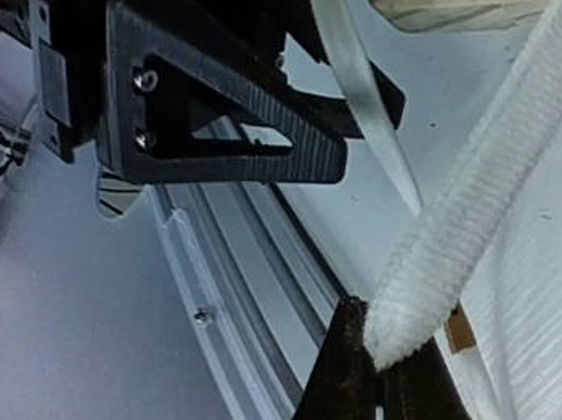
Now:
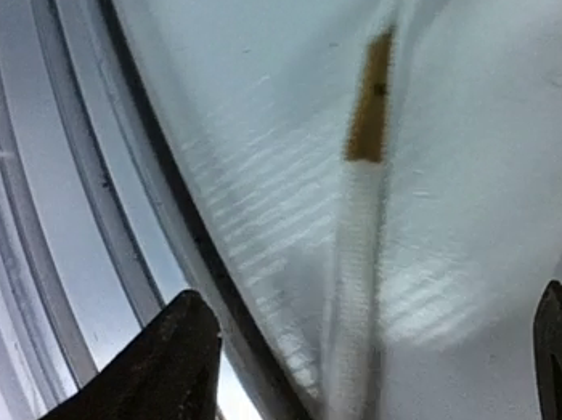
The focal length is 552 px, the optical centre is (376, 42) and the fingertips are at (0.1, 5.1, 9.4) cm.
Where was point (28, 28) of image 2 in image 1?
[255, 251]
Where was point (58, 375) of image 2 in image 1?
out of view
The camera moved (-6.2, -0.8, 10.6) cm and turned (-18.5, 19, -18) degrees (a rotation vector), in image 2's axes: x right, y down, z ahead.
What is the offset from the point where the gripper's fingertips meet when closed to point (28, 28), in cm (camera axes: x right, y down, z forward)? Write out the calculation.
Same point in image 1: (255, 251)
Lens distortion: too large to triangulate
Depth ≈ 15.6 cm
Right of the camera ≈ -11.4 cm
Down from the camera ≈ -0.5 cm
Offset = (right, down, depth) − fingertips = (-11.4, -0.5, 15.6) − (0.1, 5.1, 9.4) = (-11.5, -5.6, 6.2) cm
Would closing now pinch that exact spot? no
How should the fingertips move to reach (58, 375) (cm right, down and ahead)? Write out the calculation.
Same point in image 1: out of view, so can't triangulate
Depth ≈ 11.4 cm
Right of the camera ≈ -8.7 cm
Down from the camera ≈ 9.1 cm
Offset = (right, down, depth) − fingertips = (-8.7, 9.1, 11.4) − (0.1, 5.1, 9.4) = (-8.8, 4.0, 2.0) cm
Would closing now pinch that exact spot? no
